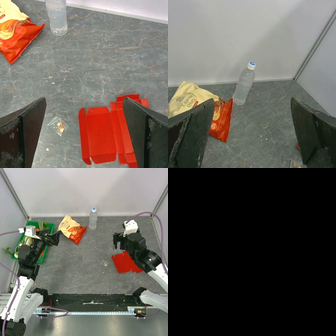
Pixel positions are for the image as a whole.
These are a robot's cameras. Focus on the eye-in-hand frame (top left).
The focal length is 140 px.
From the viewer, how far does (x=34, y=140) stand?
0.12 m

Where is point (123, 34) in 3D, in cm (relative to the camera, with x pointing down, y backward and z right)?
(-19.4, -53.7, 15.4)

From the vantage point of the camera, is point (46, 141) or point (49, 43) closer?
point (46, 141)

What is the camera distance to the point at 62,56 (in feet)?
1.62

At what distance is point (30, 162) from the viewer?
0.11 m

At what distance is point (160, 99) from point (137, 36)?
259 mm

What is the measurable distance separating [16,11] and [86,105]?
411 mm

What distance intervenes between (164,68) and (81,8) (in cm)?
41.4

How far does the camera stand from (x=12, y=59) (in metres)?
0.47

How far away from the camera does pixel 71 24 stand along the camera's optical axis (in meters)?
0.54

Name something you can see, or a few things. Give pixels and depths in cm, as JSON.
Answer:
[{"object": "red sheet", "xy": [102, 134], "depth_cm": 40.8}, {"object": "small scrap", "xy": [59, 126], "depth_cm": 41.4}]

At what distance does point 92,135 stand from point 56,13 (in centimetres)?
39.1

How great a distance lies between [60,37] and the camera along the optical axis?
20.57 inches

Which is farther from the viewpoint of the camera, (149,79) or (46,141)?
(149,79)

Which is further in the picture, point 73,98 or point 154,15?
point 154,15

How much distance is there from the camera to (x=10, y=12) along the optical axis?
1.600 feet

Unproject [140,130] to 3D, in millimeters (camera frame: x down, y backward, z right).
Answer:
(36, -104, 44)

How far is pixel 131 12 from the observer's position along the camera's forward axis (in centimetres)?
57.6
